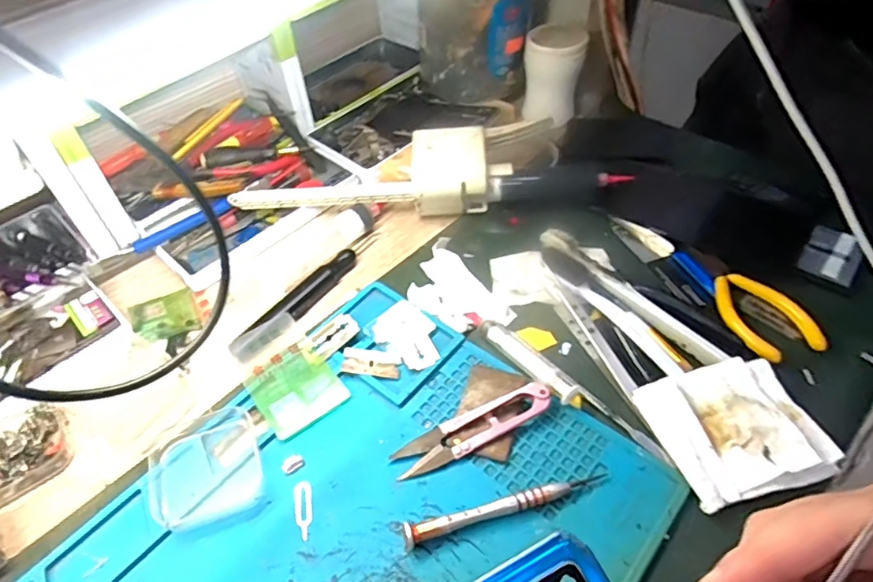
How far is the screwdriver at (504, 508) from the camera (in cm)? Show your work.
Edges: (404, 543), (607, 474)
True size across the line of sight ≈ 11.7 cm
Size in the image = sqrt((607 - 404)^2 + (543 - 474)^2) = 214 px
Focal length ≈ 560 px
Depth = focal length * true size / size in the image = 560 * 11.7 / 214 = 30.6 cm
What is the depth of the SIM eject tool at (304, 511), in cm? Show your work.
Edges: (302, 481), (305, 541)
True size across the line of sight ≈ 3.4 cm
Size in the image = sqrt((305 - 302)^2 + (541 - 481)^2) = 60 px
Depth = focal length * true size / size in the image = 560 * 3.4 / 60 = 31.7 cm
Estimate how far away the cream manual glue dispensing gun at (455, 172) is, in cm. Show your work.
Edges: (227, 200), (629, 175)
True size across the line of sight ≈ 34.2 cm
Size in the image = sqrt((629 - 227)^2 + (200 - 175)^2) = 403 px
Depth = focal length * true size / size in the image = 560 * 34.2 / 403 = 47.5 cm
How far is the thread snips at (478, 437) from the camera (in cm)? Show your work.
Edges: (391, 460), (549, 388)
True size across the line of sight ≈ 10.5 cm
Size in the image = sqrt((549 - 391)^2 + (460 - 388)^2) = 174 px
Depth = focal length * true size / size in the image = 560 * 10.5 / 174 = 33.8 cm
